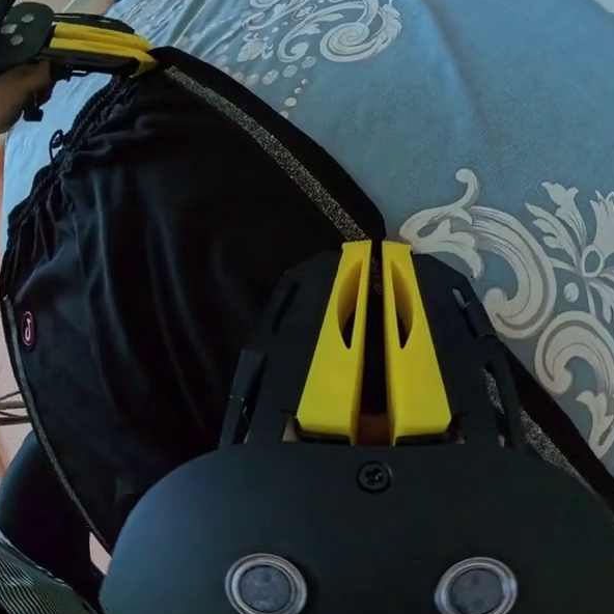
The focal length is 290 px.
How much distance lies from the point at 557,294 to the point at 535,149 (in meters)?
0.13

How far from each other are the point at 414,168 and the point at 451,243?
0.233 ft

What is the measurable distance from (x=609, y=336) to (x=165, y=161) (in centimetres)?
46.0

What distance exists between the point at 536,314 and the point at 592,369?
2.98 inches

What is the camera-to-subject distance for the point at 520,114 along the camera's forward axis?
17.6cm

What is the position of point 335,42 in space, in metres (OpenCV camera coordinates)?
(0.016, -0.287, 0.235)

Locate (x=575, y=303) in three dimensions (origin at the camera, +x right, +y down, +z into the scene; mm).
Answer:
(210, 7, 169)

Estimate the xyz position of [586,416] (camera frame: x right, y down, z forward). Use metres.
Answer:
(0.223, 0.107, 0.164)

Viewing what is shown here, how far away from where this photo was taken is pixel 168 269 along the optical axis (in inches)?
10.49

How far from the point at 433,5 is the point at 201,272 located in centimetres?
39.4

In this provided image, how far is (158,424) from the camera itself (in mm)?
259

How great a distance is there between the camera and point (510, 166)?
0.18 metres

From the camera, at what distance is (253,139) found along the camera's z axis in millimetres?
234

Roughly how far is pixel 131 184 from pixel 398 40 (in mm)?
338

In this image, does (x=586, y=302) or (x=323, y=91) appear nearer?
(x=586, y=302)

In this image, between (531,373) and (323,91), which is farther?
(323,91)

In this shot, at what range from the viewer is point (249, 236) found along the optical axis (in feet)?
0.80

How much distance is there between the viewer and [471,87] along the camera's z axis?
19.0 centimetres

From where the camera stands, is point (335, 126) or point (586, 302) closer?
point (586, 302)

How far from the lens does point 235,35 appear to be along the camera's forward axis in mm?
279

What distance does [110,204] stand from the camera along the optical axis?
29.2cm
